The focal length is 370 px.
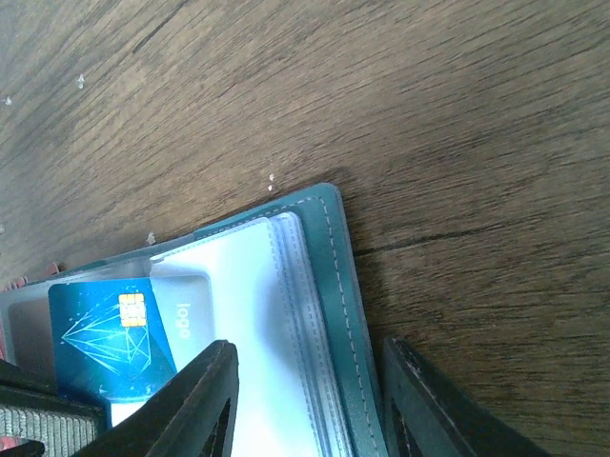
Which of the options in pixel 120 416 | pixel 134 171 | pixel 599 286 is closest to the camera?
pixel 599 286

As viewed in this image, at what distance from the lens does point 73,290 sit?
12.2 centimetres

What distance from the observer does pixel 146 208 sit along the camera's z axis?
0.149 m

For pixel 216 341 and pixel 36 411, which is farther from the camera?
pixel 36 411

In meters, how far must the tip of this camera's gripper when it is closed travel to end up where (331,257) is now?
0.028

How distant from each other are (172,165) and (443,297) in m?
0.105

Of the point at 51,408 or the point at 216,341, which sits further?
the point at 51,408

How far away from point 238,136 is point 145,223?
0.058m

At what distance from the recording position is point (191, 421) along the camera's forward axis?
0.210 feet

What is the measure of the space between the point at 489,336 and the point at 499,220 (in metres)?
0.027

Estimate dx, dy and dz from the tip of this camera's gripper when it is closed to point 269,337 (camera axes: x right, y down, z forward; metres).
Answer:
(-0.011, -0.004, 0.010)

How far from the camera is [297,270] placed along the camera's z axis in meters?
0.099

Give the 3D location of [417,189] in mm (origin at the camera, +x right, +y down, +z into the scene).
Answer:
(29, -10, 93)

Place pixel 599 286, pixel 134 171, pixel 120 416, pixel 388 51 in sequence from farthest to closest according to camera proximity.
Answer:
pixel 134 171 > pixel 120 416 > pixel 388 51 > pixel 599 286

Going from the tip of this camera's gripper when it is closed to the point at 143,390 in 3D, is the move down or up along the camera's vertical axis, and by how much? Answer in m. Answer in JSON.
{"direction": "down", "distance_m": 0.020}

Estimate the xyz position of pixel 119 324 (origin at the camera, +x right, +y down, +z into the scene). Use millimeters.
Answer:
(-61, 32, 123)

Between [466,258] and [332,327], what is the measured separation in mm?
37

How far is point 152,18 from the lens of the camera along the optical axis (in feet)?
0.467

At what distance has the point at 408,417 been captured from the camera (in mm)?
77

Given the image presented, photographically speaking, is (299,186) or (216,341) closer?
(216,341)

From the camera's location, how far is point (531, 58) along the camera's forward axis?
0.260 feet

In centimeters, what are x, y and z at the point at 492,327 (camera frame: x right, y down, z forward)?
(4.4, 2.3, 8.5)

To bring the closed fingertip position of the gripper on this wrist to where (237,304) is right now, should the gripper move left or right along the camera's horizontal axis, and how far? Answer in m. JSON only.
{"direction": "left", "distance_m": 0.021}

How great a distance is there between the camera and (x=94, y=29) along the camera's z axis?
16.3cm

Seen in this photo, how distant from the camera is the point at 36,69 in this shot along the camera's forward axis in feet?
0.627

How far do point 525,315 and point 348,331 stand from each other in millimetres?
40

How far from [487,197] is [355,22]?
2.28 inches
